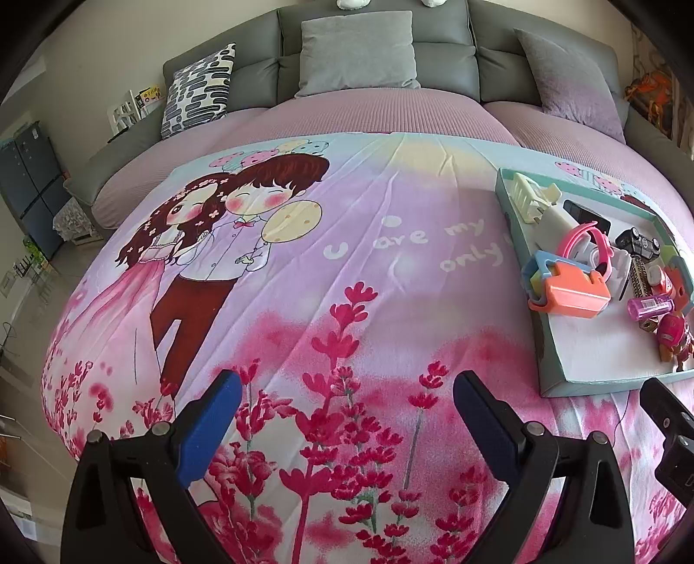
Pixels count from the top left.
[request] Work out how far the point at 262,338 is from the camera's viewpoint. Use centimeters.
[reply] 18.1 cm.
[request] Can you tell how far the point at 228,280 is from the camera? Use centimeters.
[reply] 22.1 cm.
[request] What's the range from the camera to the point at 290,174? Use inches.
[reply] 12.3 in.
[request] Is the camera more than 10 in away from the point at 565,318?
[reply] No.
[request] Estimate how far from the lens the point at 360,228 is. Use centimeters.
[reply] 23.7 cm.
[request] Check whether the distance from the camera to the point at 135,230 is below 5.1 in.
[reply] No.
